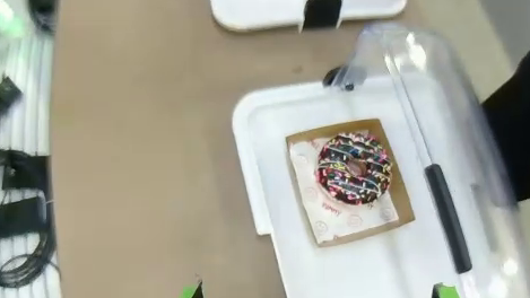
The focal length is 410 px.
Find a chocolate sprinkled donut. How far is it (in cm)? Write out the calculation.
Pixel: (353, 161)
Opposite edges: (318, 168), (391, 168)
Size in pixels = 391 − 318 = 73 px
Physical size ≈ 9.0 cm
Depth = focal length × physical size ÷ size in pixels = 410 × 9.0 ÷ 73 = 50.5 cm
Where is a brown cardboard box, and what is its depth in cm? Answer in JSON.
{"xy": [398, 193], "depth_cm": 50.0}
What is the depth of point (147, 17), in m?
0.547
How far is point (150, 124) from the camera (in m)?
0.504
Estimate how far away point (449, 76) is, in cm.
39.1
